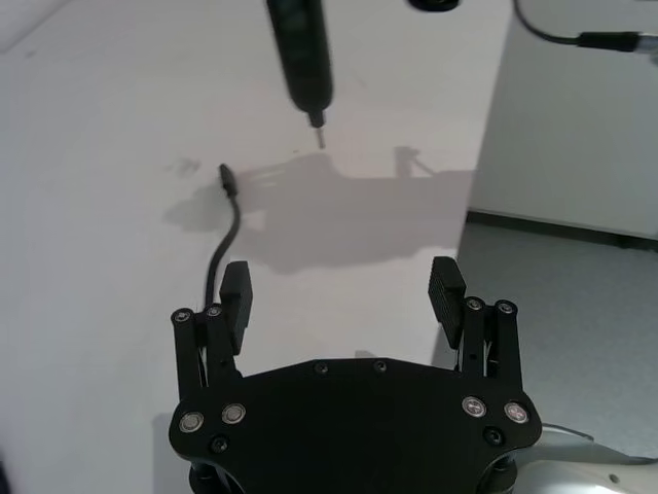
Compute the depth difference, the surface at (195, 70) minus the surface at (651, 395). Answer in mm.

-548 mm.

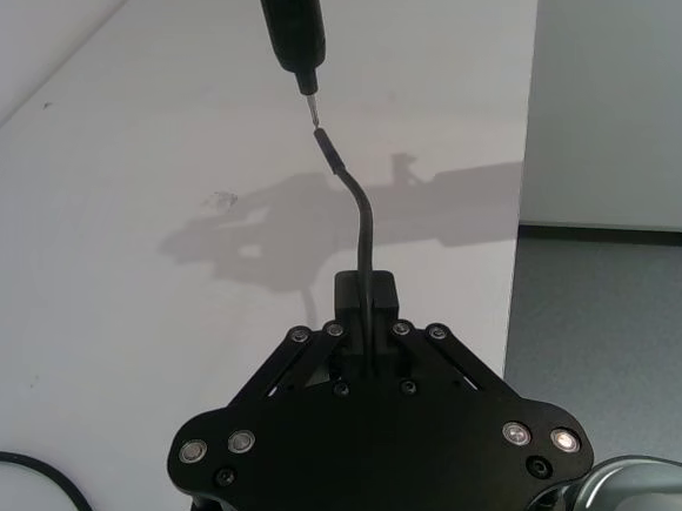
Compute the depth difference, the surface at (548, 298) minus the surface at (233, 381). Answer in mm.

880 mm.

